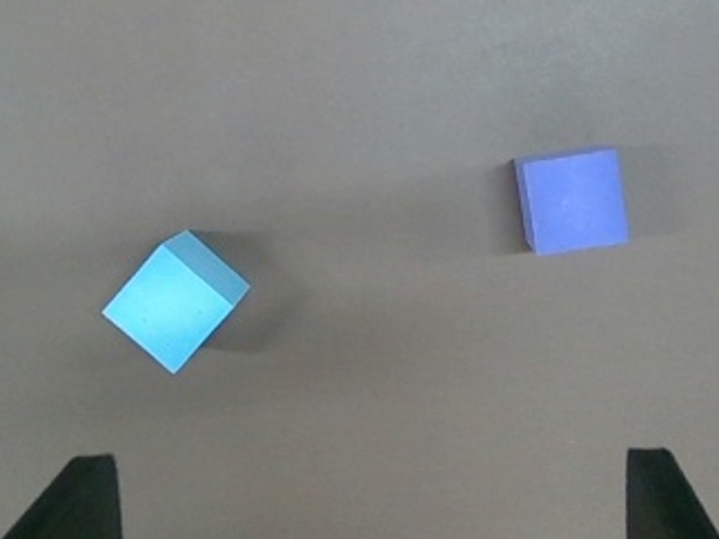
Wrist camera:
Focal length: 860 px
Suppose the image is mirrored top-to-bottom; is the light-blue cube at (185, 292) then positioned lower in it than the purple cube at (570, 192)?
No.
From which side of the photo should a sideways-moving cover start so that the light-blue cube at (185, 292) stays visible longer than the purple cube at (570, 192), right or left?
Right.
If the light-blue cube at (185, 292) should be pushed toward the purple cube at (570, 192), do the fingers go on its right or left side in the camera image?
Left.
